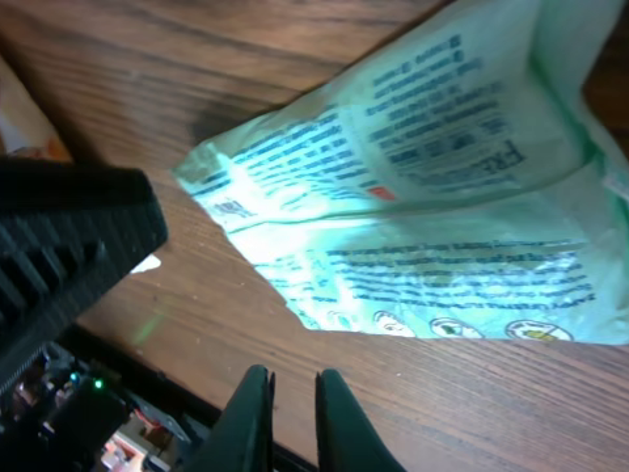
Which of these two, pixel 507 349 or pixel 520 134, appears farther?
pixel 507 349

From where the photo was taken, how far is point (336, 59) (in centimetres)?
9.9

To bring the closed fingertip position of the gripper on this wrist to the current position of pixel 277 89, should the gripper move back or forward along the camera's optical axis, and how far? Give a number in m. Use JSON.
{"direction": "forward", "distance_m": 0.019}

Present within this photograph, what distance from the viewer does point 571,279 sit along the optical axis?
0.246 ft

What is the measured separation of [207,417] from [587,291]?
15.80 inches

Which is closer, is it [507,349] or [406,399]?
[507,349]

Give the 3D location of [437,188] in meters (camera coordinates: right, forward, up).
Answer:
(0.022, 0.077, 0.009)

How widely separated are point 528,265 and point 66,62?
6.50 inches

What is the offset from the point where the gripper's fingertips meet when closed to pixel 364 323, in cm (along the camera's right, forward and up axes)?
(1.7, 3.0, 0.9)

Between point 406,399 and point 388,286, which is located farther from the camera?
point 406,399

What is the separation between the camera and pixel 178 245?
8.18 inches

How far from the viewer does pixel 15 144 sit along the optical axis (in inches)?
6.49

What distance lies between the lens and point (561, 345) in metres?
0.12

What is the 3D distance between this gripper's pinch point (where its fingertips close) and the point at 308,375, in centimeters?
14.4

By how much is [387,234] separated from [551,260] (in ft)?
0.11

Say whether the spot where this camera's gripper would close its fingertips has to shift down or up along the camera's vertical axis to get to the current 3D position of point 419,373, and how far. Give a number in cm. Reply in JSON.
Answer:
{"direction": "down", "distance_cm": 2.2}

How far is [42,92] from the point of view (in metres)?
0.17

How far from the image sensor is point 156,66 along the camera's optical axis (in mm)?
130

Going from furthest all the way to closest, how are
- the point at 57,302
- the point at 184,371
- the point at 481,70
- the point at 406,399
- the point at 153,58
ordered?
1. the point at 184,371
2. the point at 406,399
3. the point at 153,58
4. the point at 57,302
5. the point at 481,70

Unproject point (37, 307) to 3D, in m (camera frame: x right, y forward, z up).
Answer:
(-0.059, 0.088, -0.015)

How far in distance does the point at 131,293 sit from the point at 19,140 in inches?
5.95

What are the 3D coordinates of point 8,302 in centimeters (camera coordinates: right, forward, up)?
(-6.3, 8.6, -1.4)

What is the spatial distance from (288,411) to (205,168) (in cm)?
22.0

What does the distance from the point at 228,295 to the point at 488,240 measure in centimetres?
16.2

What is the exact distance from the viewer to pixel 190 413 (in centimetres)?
41.1

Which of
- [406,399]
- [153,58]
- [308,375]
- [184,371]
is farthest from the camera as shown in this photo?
[184,371]

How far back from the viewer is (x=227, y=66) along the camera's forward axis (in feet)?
0.38
